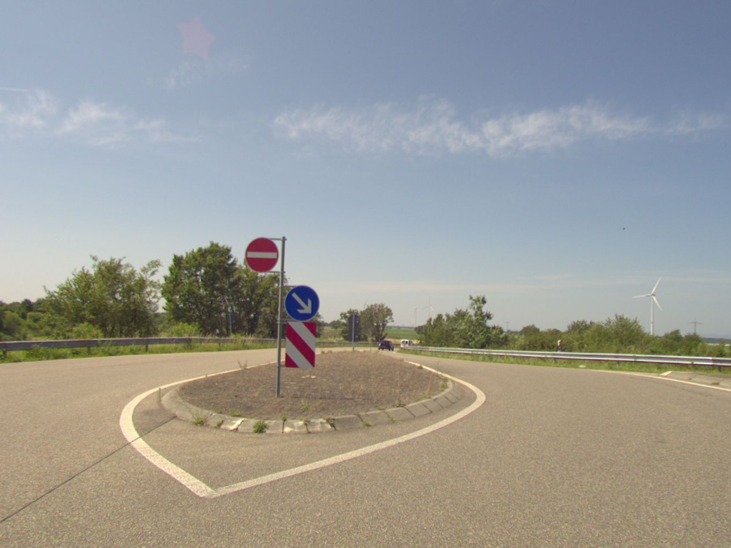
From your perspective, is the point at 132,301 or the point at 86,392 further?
the point at 132,301

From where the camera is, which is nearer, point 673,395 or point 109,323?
point 673,395

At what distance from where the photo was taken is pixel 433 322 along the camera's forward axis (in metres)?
64.7

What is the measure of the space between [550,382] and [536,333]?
25073 mm

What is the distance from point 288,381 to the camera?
468 inches

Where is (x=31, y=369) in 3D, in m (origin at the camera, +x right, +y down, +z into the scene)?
(-9.16, 2.56, 14.94)

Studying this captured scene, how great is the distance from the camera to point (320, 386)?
1100cm

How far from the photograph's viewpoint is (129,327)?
33.2 meters

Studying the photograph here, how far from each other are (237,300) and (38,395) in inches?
1533

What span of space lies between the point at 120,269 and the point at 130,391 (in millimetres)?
21852

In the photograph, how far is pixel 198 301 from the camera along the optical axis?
139ft

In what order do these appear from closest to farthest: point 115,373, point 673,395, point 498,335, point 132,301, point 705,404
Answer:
point 705,404 → point 673,395 → point 115,373 → point 132,301 → point 498,335

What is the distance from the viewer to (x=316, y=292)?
9328mm

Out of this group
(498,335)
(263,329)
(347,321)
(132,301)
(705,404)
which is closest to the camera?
(347,321)

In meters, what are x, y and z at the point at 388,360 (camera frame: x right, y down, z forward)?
(0.74, 2.75, 18.33)

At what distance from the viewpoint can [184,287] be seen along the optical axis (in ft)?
139

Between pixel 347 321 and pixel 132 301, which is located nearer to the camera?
pixel 347 321

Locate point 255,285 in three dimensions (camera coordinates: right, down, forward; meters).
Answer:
(-9.60, 0.93, 48.85)

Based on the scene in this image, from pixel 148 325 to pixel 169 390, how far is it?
24509mm

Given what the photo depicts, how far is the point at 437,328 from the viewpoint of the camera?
65.5 metres

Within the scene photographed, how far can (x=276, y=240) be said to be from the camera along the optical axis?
31.6 feet

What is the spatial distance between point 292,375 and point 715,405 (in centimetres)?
831

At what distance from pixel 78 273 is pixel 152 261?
470 cm
